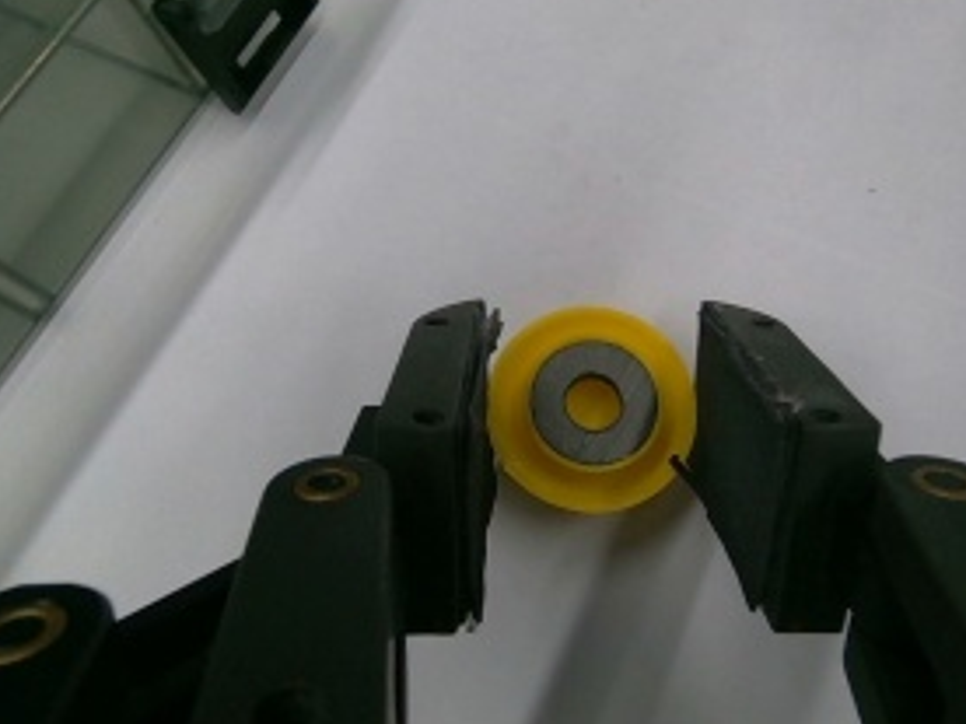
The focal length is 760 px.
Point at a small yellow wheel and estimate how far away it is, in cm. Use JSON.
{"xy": [596, 470], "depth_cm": 9.3}
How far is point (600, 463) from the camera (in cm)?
9.3
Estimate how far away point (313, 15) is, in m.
0.146
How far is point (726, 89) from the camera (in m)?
0.135
